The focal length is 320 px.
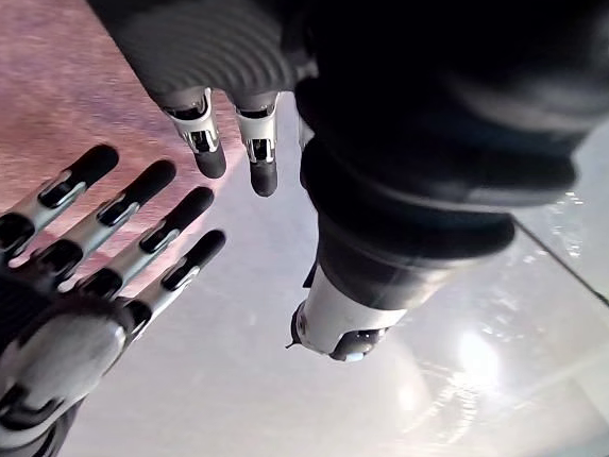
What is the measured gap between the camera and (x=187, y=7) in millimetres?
63

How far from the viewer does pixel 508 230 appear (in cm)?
6.4

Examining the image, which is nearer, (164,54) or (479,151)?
(479,151)

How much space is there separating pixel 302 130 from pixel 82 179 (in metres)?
0.145

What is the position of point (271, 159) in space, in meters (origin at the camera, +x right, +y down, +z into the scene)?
(-0.020, -0.041, 0.194)

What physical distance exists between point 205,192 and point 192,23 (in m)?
0.156

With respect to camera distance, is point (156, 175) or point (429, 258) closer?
point (429, 258)

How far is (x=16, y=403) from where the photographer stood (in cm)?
10.9

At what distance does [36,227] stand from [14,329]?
0.053 m

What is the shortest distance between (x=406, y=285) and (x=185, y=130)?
0.443 ft

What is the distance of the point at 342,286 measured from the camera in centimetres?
8.3

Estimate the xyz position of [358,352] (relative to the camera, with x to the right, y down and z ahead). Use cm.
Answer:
(2.2, 5.0, 13.0)

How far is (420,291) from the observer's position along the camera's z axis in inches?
2.88

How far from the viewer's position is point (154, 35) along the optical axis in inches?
2.72

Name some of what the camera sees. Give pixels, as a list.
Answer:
- towel (16, 96)

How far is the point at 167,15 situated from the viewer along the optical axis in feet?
0.213

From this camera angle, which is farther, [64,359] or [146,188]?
[146,188]

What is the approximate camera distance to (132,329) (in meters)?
0.151
